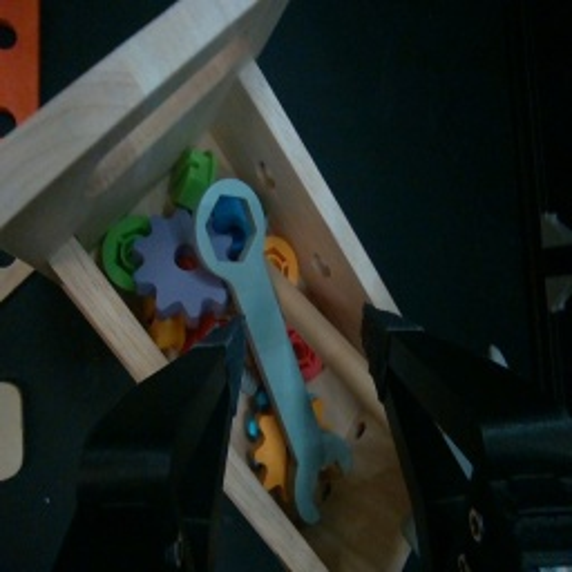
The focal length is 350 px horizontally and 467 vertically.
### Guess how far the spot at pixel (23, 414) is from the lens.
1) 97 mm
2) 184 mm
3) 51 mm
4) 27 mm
2) 184 mm

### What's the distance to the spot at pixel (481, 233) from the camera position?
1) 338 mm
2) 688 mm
1) 338 mm

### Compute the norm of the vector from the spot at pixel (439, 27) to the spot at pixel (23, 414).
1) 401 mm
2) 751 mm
1) 401 mm

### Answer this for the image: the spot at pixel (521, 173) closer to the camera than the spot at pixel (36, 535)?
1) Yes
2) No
2) No

